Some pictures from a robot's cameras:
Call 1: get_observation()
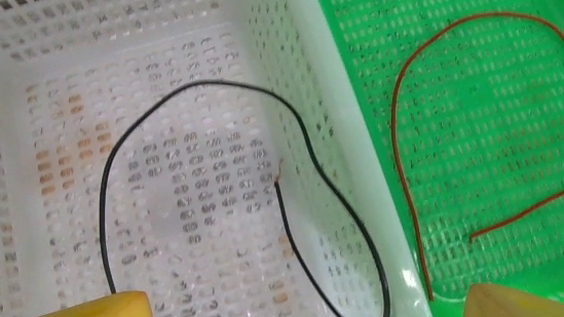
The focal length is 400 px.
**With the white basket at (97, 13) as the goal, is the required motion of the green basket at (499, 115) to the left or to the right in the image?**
left

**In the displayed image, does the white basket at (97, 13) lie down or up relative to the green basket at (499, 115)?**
up

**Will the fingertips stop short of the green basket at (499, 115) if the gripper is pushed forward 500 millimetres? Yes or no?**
No.

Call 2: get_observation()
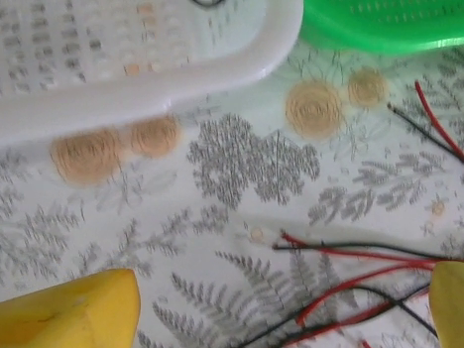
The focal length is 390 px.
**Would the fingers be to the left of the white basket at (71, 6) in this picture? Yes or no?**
No.

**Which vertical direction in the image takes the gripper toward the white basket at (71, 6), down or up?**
up

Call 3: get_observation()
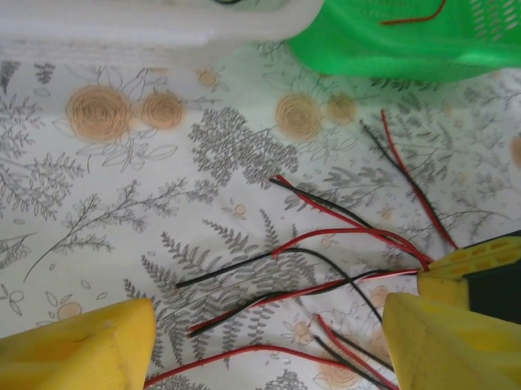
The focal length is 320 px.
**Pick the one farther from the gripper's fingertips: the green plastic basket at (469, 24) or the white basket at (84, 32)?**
green plastic basket

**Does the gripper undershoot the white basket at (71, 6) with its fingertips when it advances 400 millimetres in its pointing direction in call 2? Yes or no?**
No.

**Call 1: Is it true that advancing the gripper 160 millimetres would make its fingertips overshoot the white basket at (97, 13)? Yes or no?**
No.

